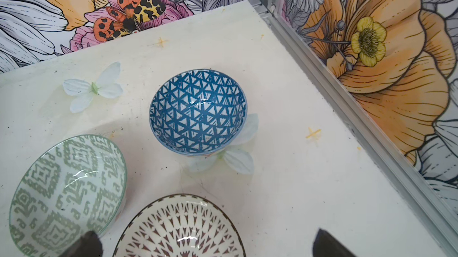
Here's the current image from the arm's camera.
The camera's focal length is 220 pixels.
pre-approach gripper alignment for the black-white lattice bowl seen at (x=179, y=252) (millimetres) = 28 to the left, 127 down
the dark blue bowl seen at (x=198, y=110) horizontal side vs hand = left
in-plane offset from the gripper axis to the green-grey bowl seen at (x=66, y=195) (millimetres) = 174 to the left, 113 down
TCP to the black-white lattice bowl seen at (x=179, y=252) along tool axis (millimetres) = 77
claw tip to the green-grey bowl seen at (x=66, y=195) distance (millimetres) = 248
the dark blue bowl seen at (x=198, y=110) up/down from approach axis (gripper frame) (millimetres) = 42 down
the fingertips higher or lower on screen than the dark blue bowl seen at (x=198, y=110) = lower
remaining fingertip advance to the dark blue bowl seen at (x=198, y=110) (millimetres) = 217
